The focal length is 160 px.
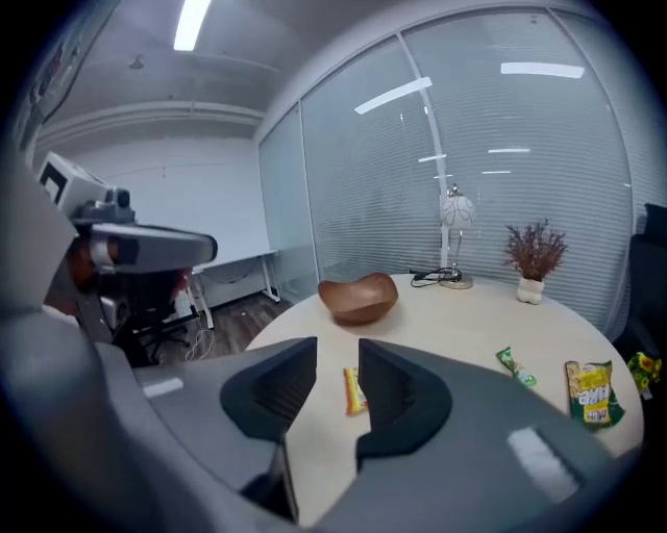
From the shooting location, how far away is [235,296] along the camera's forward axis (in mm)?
2046

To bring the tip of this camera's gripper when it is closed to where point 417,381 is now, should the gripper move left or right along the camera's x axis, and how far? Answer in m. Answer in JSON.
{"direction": "right", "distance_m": 0.039}

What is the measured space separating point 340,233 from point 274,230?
1156 millimetres

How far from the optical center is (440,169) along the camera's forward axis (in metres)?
0.64

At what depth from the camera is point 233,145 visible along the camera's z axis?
69.56 inches

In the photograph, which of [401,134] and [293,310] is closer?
[293,310]

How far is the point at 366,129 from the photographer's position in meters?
0.85

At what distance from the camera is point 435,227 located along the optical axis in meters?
0.75

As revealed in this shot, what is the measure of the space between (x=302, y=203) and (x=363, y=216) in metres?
0.70

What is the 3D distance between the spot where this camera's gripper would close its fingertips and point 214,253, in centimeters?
11.5

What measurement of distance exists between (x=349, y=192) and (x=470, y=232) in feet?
2.62

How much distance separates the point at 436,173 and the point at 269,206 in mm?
1931

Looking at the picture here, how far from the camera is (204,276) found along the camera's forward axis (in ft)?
5.66

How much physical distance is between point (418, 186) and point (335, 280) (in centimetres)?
96.9

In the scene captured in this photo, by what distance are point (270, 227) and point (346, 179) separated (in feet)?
4.58

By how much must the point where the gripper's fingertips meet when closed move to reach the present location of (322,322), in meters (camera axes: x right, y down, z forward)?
(-0.032, 0.117, 0.330)

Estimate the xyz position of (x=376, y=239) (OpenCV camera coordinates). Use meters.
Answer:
(0.267, -0.155, 1.014)

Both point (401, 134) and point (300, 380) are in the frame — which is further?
point (401, 134)

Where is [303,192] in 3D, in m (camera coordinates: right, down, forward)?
(-0.308, -0.679, 1.406)

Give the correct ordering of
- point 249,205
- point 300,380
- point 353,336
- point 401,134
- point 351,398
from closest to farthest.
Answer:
1. point 300,380
2. point 351,398
3. point 353,336
4. point 401,134
5. point 249,205

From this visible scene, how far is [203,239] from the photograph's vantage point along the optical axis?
0.10 metres

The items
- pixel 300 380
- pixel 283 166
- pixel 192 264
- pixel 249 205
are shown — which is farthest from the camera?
pixel 249 205

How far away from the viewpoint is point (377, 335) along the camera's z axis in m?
0.35

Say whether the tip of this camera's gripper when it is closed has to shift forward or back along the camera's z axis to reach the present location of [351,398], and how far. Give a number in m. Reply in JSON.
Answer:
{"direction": "forward", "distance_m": 0.099}

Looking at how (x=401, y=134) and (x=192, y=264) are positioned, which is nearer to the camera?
(x=192, y=264)

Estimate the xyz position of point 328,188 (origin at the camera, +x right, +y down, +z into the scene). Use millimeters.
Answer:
(-60, -598, 1192)

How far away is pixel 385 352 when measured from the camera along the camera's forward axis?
0.254 feet
